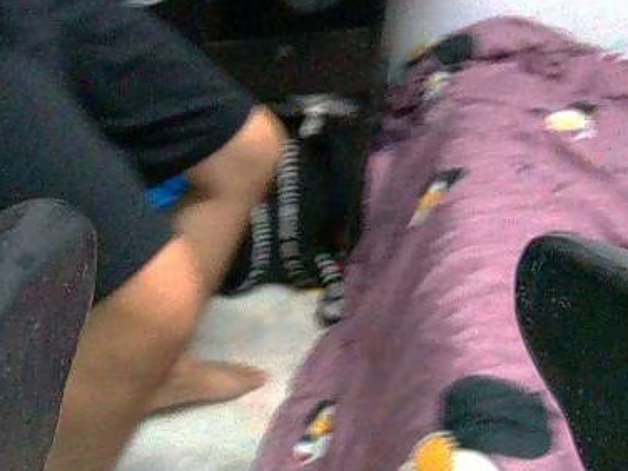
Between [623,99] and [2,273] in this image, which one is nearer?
[2,273]

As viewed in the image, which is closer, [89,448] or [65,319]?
[65,319]

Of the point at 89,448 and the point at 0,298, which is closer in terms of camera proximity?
the point at 0,298

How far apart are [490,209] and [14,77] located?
57.6cm

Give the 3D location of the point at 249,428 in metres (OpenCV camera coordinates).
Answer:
(-0.102, 0.300, 1.059)

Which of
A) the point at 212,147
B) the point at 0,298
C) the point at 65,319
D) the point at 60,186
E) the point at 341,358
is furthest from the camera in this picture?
the point at 341,358

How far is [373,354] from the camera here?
0.879 meters

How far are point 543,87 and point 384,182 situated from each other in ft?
1.064

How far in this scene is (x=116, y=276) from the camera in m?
0.555

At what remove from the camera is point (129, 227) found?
0.566 meters

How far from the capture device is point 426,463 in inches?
22.23

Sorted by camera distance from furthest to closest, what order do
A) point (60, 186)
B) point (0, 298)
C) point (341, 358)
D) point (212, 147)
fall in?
point (341, 358)
point (212, 147)
point (60, 186)
point (0, 298)

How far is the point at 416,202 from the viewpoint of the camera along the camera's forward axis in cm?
101.2

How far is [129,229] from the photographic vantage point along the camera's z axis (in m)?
0.566

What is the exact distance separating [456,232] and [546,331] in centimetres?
73.4

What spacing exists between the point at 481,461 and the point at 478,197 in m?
0.426

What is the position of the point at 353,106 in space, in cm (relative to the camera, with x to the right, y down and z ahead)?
(6.3, -21.4, 112.4)

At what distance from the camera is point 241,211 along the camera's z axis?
2.861 feet

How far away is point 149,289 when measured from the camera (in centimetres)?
57.2

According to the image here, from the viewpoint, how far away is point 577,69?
1272mm

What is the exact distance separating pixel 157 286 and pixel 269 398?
23.02 inches

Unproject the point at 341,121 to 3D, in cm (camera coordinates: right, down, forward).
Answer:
(4.5, -19.3, 114.4)

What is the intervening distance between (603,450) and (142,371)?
1.859ft
